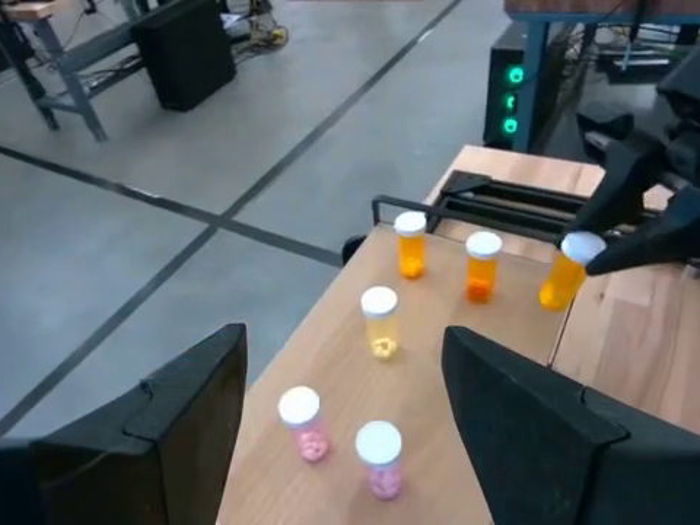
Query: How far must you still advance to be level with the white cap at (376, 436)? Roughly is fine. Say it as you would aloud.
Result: five inches
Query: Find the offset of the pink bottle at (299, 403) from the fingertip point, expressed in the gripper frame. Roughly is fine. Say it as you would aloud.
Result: one inch left, then five inches down, then six inches forward
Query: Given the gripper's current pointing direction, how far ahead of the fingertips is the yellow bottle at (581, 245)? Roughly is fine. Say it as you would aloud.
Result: eight inches
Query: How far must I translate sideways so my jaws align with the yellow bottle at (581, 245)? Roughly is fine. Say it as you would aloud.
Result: seven inches right
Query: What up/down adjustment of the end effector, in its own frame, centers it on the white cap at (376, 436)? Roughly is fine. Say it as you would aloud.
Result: five inches down
